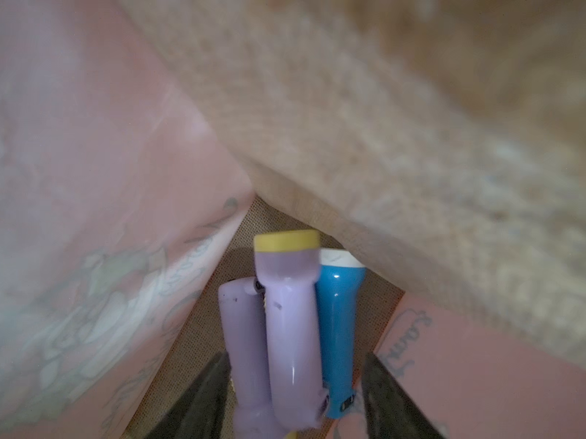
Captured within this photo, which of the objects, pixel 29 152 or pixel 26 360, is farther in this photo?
pixel 26 360

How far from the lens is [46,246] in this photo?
84 mm

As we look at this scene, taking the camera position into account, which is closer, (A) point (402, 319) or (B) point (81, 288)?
(B) point (81, 288)

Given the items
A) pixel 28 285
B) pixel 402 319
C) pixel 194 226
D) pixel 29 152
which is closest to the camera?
pixel 29 152

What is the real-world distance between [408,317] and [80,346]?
20.5cm

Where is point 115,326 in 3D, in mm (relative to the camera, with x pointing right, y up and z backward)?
(-105, -59, -145)

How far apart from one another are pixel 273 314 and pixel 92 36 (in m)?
0.135

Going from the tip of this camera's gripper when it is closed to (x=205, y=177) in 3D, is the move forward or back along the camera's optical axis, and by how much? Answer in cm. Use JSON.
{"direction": "forward", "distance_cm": 4.9}

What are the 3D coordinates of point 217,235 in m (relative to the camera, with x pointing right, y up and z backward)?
(-0.061, -0.012, -0.196)

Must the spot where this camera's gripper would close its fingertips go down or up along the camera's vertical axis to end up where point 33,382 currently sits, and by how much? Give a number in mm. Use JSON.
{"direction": "down", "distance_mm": 19}

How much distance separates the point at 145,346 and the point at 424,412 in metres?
0.185

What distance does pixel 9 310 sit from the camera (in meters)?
0.087

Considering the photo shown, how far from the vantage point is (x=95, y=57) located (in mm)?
62

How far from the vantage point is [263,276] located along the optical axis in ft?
0.481

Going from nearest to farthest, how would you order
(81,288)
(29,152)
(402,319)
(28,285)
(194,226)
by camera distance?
(29,152) < (28,285) < (81,288) < (194,226) < (402,319)

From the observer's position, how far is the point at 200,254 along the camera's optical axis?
0.188 m

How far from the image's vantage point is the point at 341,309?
0.178 m

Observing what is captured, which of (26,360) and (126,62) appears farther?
(26,360)

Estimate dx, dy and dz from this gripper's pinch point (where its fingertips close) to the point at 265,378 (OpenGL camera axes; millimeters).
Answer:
(-20, -53, -77)

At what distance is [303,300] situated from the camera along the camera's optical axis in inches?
5.82

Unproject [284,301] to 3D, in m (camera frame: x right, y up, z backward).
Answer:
(-0.005, -0.046, -0.145)

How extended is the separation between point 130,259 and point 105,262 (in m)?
0.015

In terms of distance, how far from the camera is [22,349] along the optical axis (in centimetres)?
10.1

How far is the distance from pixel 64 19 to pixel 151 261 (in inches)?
4.57

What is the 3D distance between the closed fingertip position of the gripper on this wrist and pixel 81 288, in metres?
0.098

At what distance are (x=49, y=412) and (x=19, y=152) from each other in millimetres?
141

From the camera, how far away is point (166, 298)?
17.4 cm
